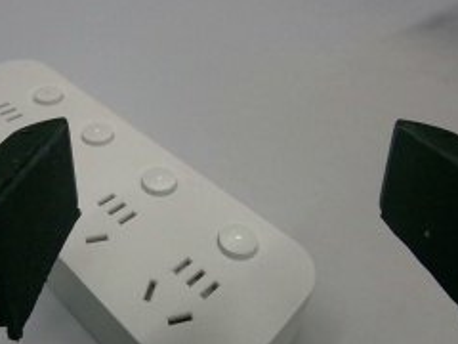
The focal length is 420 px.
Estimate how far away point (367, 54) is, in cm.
36.3
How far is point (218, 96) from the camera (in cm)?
29.0
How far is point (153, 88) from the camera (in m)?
0.290
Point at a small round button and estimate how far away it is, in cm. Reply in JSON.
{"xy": [237, 243], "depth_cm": 15.1}
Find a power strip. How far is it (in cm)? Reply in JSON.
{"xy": [182, 279], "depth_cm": 13.9}
